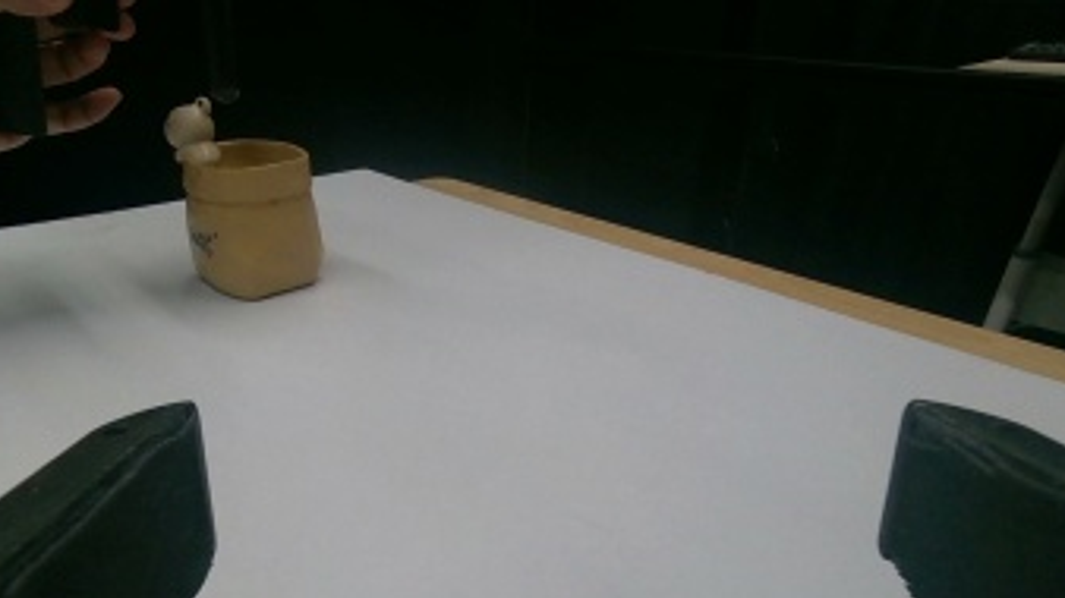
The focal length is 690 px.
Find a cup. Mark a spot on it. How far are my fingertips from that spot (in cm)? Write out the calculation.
Where the fingertips would meet: pixel (535, 417), depth ≈ 11.2 cm
Cup: pixel (256, 247), depth ≈ 38.8 cm
Forward = object depth − fingertip depth = 38.8 − 11.2 = 27.6 cm
Right of the fingertips ≈ -13.6 cm
Down from the fingertips ≈ -8.1 cm
Distance = √(forward² + right² + down²) = √(27.6² + (-13.6)² + (-8.1)²) = 31.8 cm
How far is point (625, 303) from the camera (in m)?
0.409
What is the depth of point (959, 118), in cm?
159.0
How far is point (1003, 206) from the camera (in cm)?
161.6
